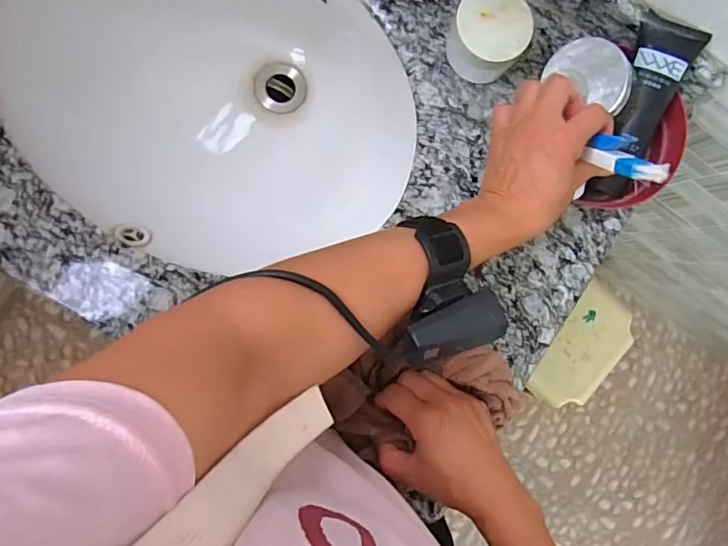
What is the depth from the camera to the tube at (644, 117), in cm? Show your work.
Edges: (676, 22), (606, 201)
Real span parallel to the image plane ≈ 17.5 cm
Apparent span = √((676 - 606)² + (201 - 22)²) = 192 px
Focal length ≈ 500 px
Depth = focal length × real span / apparent span = 500 × 17.5 / 192 = 45.6 cm
